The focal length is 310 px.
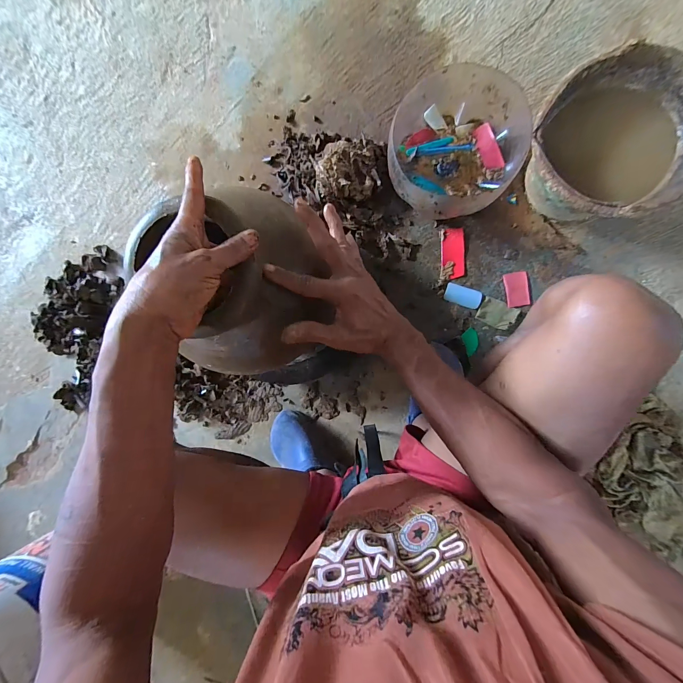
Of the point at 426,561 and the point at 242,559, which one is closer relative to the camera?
the point at 426,561

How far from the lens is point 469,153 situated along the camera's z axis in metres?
0.636

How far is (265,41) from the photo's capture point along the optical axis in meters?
0.702

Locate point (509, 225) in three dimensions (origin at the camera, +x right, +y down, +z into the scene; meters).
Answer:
(0.360, -0.247, 0.656)

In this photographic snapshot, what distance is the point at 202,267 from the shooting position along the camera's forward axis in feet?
0.843

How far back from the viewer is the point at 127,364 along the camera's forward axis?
0.240 meters

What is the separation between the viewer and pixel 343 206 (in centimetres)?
65.1

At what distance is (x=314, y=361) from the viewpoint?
2.075ft

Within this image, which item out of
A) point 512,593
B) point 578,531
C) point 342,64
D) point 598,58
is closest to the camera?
point 512,593

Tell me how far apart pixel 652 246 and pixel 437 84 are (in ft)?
1.791

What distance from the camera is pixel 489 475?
0.307m

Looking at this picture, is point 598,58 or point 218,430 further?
point 218,430

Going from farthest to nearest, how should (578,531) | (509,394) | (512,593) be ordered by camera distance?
(509,394), (578,531), (512,593)

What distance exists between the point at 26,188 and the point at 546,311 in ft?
3.824

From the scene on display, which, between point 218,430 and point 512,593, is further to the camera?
point 218,430

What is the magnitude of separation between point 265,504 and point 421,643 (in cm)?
32.1

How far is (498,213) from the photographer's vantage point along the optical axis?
2.137 ft

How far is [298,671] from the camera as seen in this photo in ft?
0.580

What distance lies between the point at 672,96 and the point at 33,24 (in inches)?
54.30

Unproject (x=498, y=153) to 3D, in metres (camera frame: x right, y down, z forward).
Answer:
(0.317, -0.381, 0.621)

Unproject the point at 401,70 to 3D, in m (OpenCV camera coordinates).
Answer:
(0.131, -0.594, 0.672)

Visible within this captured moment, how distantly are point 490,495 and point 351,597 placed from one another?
0.173 m

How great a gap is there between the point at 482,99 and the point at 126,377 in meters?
0.769
